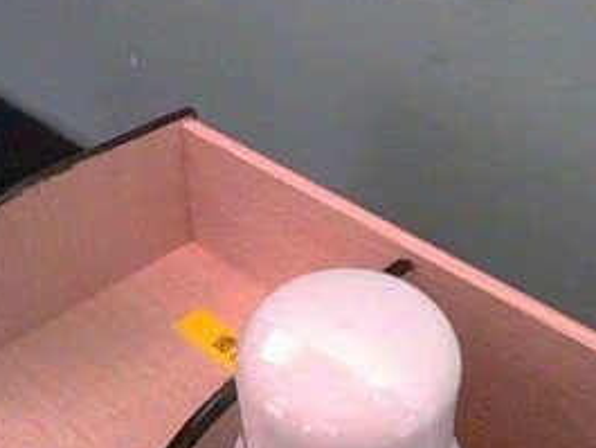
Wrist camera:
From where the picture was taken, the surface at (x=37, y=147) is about 58 centimetres away.
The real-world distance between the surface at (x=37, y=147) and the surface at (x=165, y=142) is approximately 29 centimetres.
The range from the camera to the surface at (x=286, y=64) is 41 centimetres.
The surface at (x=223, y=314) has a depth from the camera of 32 centimetres.
